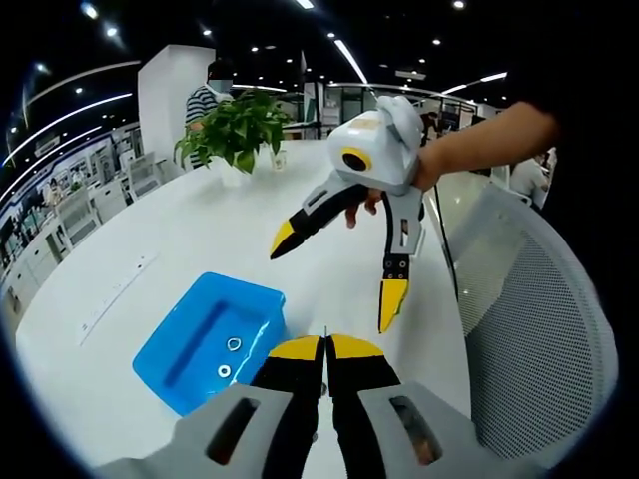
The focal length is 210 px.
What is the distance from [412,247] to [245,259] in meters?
0.279

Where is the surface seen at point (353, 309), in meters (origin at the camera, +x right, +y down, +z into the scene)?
(0.039, 0.090, 0.263)

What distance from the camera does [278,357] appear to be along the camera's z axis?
0.081m

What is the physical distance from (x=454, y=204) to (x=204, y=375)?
3047 mm

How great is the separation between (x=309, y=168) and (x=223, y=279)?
701 mm

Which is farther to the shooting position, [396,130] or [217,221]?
[217,221]

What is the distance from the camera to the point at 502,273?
23.5 centimetres

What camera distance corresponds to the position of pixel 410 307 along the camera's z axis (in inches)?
10.20

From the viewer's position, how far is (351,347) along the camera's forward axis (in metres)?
0.092

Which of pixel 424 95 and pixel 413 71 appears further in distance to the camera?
pixel 424 95

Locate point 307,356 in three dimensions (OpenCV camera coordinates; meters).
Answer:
(-0.008, 0.052, 0.085)

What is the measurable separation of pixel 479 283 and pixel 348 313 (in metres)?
0.230

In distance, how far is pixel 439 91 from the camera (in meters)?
4.092

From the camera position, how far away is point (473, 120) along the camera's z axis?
3375 millimetres

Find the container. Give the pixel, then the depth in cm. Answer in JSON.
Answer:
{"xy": [191, 344], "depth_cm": 20.1}

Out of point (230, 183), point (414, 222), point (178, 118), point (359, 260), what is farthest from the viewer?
point (178, 118)

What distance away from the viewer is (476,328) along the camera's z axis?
237 millimetres

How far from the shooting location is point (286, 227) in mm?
242

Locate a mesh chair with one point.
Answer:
(539,330)
